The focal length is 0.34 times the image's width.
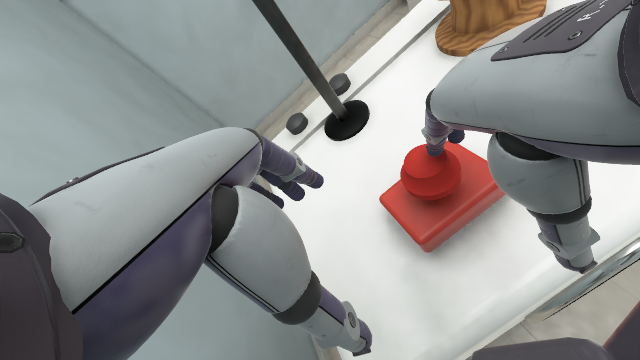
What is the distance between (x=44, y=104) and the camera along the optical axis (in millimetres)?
828

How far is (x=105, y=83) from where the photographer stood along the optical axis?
121.9 centimetres

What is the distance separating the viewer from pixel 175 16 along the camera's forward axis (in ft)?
5.570

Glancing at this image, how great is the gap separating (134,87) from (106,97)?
1.148 feet

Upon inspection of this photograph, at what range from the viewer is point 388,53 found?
0.548 meters

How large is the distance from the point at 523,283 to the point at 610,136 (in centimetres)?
26.1

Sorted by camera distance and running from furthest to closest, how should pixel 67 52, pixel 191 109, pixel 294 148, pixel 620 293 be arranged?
pixel 191 109
pixel 67 52
pixel 620 293
pixel 294 148

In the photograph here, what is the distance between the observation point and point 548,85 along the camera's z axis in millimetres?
74

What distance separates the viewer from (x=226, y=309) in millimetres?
837

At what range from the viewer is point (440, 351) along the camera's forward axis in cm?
26.0

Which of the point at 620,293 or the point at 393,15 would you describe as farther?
the point at 393,15

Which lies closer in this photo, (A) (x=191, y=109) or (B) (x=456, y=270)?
(B) (x=456, y=270)

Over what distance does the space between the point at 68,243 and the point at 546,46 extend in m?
0.141

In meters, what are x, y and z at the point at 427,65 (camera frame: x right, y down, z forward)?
(0.219, -0.233, 0.478)

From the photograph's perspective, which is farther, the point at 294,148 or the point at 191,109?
the point at 191,109

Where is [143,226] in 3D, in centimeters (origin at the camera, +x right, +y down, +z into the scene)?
(-4.0, 1.0, 5.3)

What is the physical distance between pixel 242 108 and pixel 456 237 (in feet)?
7.576

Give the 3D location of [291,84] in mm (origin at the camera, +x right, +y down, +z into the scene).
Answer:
(-282, -946, 2327)

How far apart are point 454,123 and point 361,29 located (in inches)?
101.58

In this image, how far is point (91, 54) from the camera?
1.307m

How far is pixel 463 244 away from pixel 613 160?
0.846 feet

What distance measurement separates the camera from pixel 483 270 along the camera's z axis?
0.889 ft

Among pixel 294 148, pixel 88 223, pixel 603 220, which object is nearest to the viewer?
pixel 88 223
